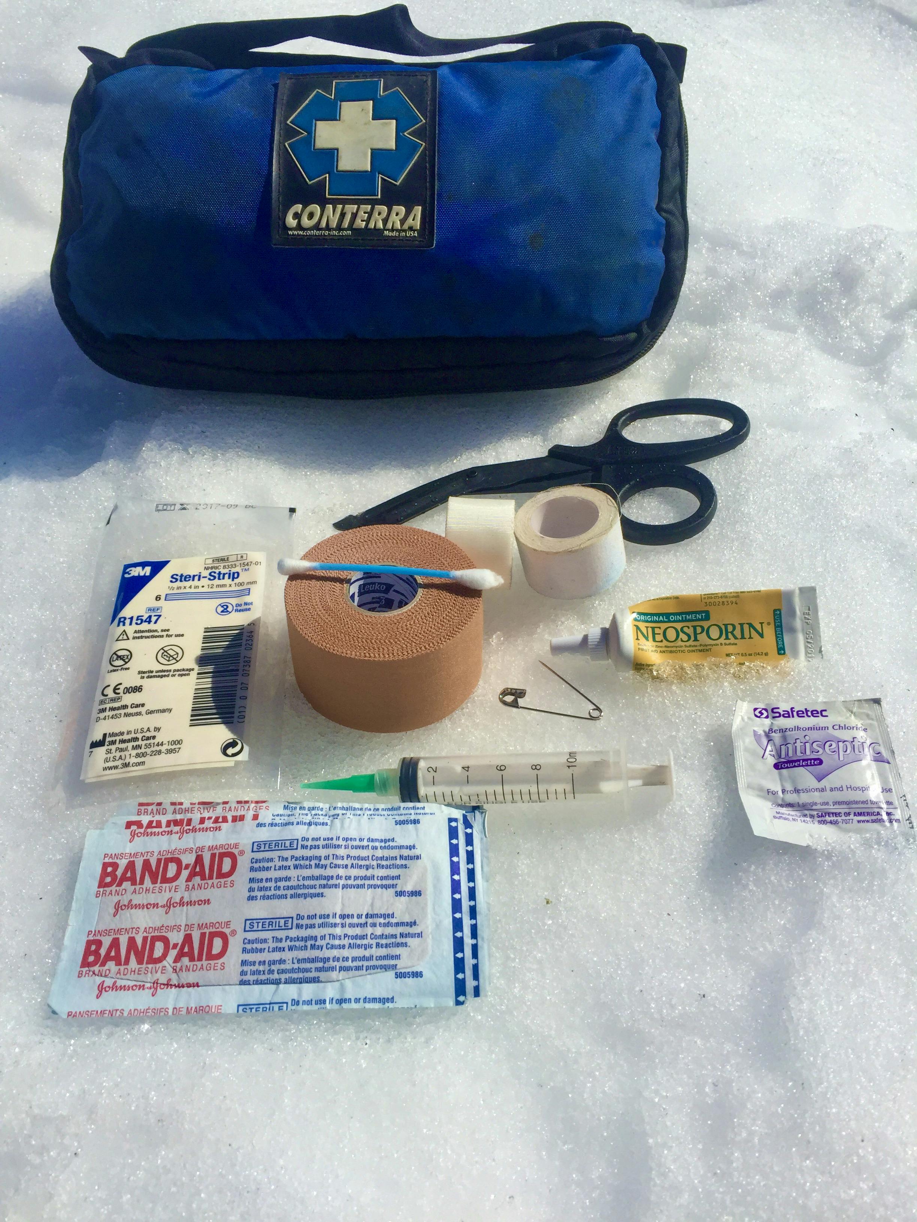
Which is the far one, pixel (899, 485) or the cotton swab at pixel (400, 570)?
Pixel (899, 485)

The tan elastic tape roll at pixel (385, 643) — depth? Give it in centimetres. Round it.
46 cm

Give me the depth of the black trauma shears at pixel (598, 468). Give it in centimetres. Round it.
55 cm

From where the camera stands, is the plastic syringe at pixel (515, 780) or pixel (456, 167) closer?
The plastic syringe at pixel (515, 780)

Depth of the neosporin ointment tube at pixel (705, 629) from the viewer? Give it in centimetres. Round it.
49 cm

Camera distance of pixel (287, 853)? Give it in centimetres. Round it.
44 cm

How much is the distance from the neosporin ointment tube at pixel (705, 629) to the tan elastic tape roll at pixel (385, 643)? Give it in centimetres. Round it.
12 cm

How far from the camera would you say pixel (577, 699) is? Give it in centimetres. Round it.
50 cm

